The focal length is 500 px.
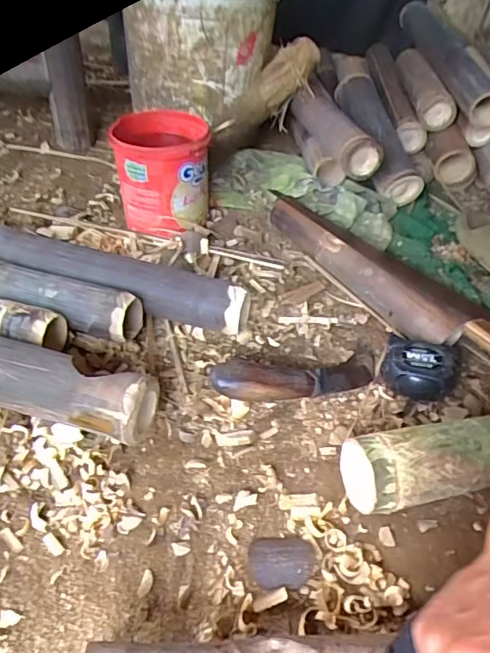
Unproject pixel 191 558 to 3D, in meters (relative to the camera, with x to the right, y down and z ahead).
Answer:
(-0.047, 0.205, 0.438)

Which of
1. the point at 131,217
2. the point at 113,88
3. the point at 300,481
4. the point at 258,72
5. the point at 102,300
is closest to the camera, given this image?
the point at 300,481

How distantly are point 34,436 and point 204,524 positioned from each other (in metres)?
0.193

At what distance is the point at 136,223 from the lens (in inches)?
28.94

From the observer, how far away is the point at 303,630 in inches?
15.94

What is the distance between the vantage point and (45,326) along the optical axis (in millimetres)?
524

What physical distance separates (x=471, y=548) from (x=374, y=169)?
0.532 m

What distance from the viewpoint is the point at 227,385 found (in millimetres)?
538

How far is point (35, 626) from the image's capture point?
0.390 m

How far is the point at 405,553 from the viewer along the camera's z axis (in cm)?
46.3

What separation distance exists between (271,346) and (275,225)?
25.8 centimetres

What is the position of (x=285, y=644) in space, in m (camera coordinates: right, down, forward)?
(0.029, 0.230, 0.358)

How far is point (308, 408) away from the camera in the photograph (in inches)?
22.26

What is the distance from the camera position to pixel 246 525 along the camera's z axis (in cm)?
46.5

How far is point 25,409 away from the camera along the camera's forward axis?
0.477 m

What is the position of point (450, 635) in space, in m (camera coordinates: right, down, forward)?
(0.093, 0.139, 0.223)

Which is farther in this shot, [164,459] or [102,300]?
[102,300]

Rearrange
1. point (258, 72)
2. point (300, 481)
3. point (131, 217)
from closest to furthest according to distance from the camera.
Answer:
point (300, 481) → point (131, 217) → point (258, 72)

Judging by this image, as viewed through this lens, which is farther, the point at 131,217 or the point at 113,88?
the point at 113,88

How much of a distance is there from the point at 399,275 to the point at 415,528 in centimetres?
33.1

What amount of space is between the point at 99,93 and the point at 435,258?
81.2 centimetres

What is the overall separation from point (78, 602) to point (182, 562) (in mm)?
88

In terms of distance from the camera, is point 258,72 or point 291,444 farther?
point 258,72
